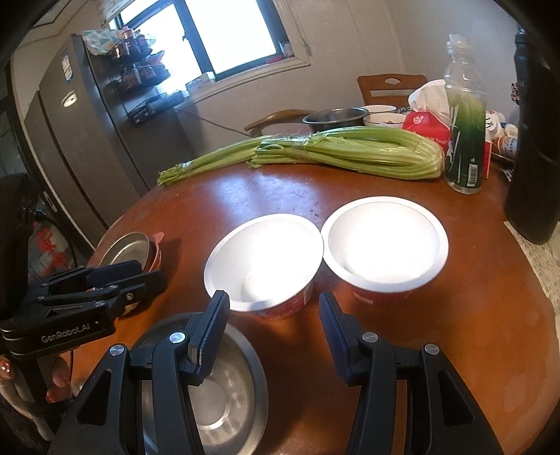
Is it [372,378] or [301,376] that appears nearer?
[372,378]

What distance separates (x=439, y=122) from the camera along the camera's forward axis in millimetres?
251

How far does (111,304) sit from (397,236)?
0.239 metres

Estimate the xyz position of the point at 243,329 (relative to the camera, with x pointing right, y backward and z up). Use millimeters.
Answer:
(-32, -194, -87)

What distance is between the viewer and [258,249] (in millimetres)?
218

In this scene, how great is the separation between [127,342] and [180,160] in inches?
50.18

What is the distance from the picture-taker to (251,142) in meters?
0.508

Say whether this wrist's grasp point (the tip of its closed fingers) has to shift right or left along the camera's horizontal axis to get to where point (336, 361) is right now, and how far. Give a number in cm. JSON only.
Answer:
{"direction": "right", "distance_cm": 2.4}

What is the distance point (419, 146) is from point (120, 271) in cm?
40.2

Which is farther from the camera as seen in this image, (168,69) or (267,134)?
(267,134)

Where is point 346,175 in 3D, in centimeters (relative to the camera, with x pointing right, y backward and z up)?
(12.0, -34.3, 10.8)

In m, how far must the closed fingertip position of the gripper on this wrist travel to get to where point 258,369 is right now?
0.049

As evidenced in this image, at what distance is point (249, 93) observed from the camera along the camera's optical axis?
1.114 meters

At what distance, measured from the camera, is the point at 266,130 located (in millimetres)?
1269

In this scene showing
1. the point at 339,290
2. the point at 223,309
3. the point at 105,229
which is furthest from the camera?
the point at 105,229

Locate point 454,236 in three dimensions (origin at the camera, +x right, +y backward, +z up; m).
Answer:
(0.206, -0.188, 0.004)

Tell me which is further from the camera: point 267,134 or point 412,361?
point 267,134

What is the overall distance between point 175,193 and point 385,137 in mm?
516

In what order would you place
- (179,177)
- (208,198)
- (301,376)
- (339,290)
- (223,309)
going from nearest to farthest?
(223,309) → (301,376) → (339,290) → (208,198) → (179,177)

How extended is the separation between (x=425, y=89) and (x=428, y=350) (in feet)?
1.363

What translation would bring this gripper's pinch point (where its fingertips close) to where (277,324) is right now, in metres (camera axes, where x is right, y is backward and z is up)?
(0.000, -0.059, -0.042)

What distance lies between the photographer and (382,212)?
19.1cm

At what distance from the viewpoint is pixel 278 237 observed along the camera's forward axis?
0.212 m

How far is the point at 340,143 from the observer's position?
1.100 ft

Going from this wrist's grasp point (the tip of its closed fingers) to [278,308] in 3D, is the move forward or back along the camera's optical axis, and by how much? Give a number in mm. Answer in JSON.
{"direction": "forward", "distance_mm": 35}

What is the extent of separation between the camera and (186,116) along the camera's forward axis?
120.8 centimetres

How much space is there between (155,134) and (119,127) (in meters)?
0.275
